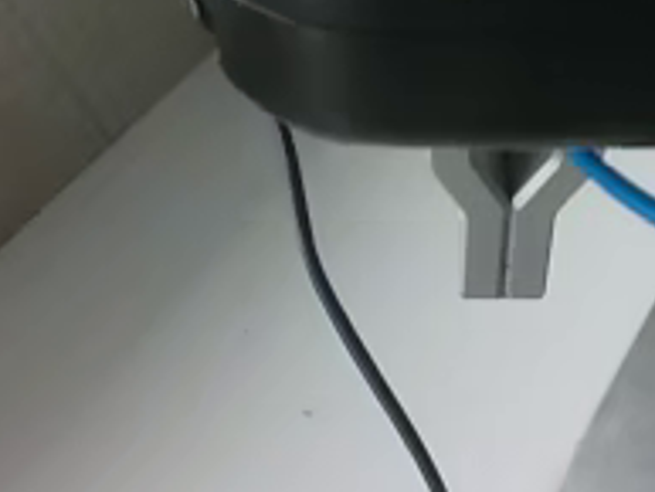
(1) depth of pixel (72,283)
In centimeters, please.
Solution: 214 centimeters
(2) how far between pixel (361,229) and pixel (72,283)
In centimeters, please.
Solution: 69 centimeters
(3) Estimate how far from the lens pixel (161,235) is. In centimeters, please.
Solution: 213 centimeters
(4) Give me the depth of pixel (93,117). In centimeters, please.
Solution: 274 centimeters
(5) how far is pixel (140,222) from pixel (93,117) in real life
In centimeters, please.
Solution: 62 centimeters
